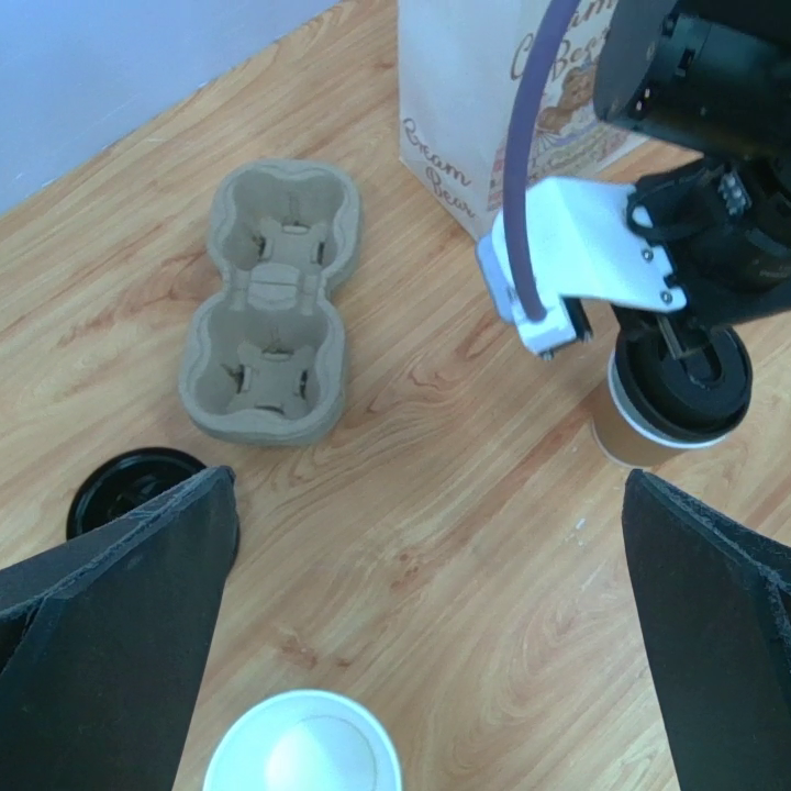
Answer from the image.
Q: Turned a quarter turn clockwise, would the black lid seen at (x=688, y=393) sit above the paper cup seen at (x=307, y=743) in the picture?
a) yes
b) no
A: b) no
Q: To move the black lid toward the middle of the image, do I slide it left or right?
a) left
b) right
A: a) left
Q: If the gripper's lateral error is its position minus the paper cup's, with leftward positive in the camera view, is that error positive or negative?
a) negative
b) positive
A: a) negative
